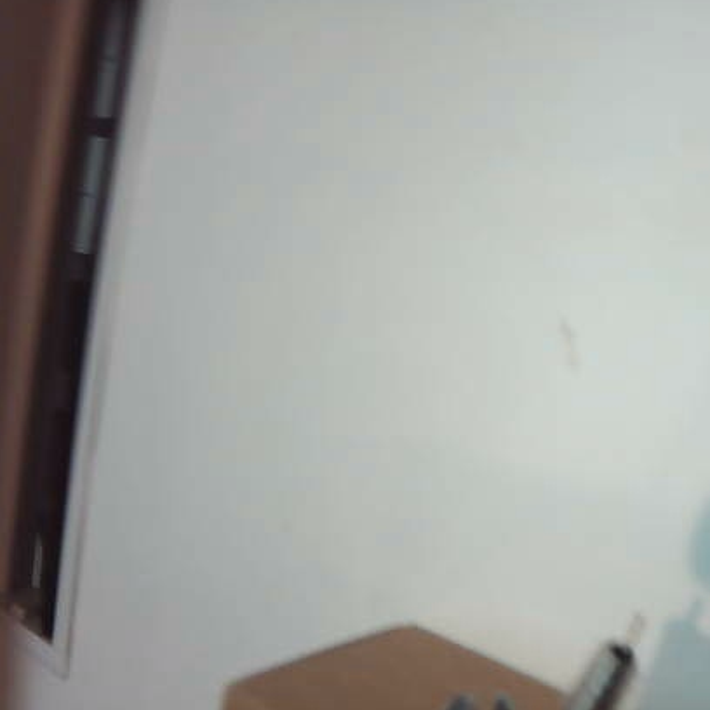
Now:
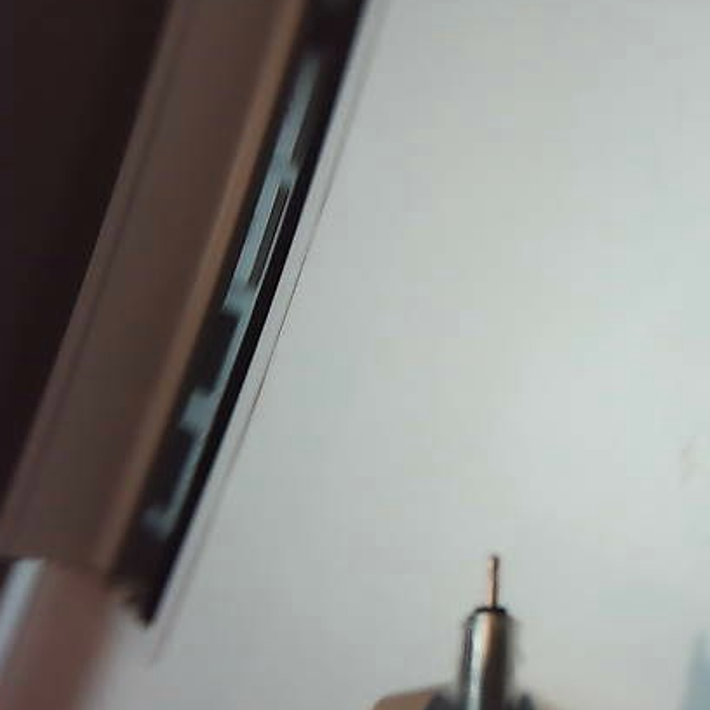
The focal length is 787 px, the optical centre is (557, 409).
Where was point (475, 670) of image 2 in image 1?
moved
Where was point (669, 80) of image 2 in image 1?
out of view
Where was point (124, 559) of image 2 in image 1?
[16, 575]
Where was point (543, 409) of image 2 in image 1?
[398, 313]
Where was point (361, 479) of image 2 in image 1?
[223, 438]
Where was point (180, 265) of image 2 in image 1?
[1, 234]
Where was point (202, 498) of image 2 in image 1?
[74, 493]
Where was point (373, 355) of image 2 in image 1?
[209, 291]
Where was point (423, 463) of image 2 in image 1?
[283, 406]
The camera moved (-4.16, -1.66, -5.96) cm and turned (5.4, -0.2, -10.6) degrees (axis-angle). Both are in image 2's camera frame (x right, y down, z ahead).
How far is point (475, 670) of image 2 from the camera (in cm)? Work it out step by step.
In image 1: it moved, so can't triangulate
Depth by eye ~ 9.2 cm
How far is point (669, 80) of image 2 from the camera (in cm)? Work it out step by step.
In image 1: out of view, so can't triangulate
Depth by eye ~ 31.7 cm
